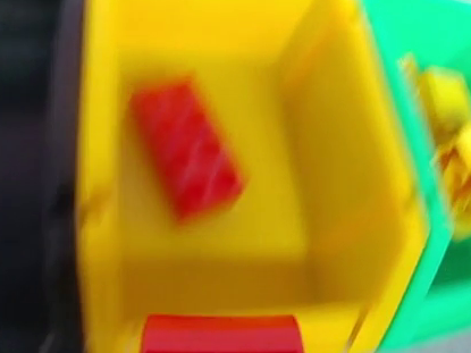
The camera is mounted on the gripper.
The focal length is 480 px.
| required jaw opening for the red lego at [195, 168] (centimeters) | 3.1 |
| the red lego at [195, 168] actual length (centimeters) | 6.2 |
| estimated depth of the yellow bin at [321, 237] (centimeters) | 22.1 |
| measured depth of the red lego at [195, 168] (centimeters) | 21.2 |
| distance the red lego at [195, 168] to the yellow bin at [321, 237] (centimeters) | 6.8 |
